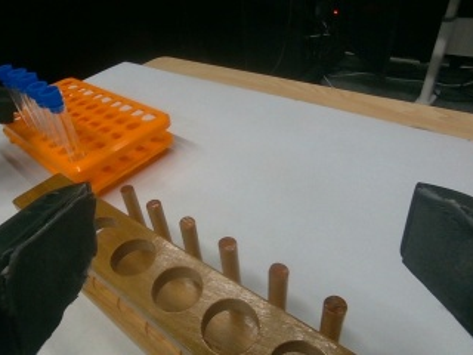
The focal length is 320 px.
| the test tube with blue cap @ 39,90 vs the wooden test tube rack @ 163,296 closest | The wooden test tube rack. |
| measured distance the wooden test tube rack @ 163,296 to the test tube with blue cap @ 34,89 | 22.2 cm. |
